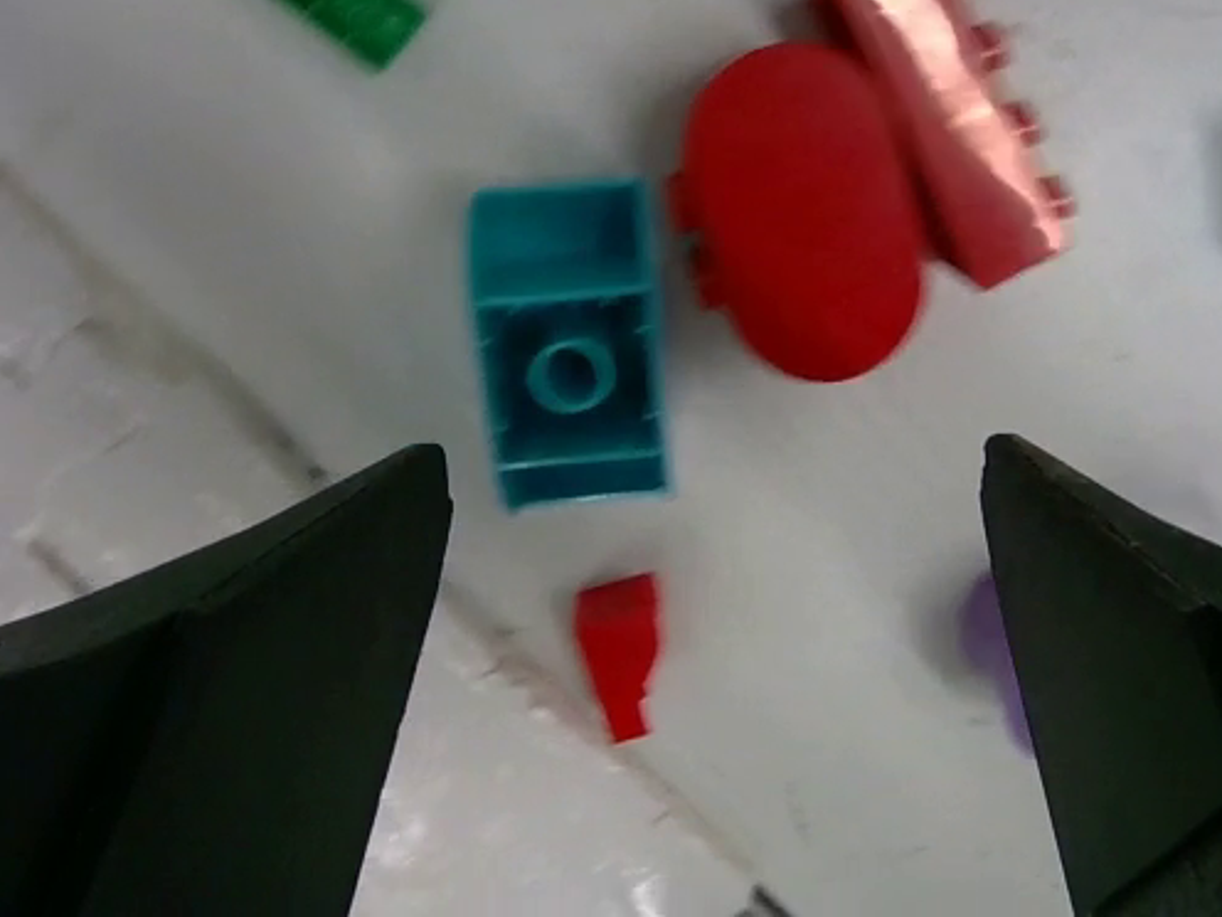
**How long is the red lego at x=614, y=615 at its longest point? (in centimeters)**
3.6 cm.

**How much is the width of the red lego at x=614, y=615? (in centimeters)**
1.6 cm.

**What distance is the red lego at x=614, y=615 from the camera at? (in centimeters)**
21.7 cm.

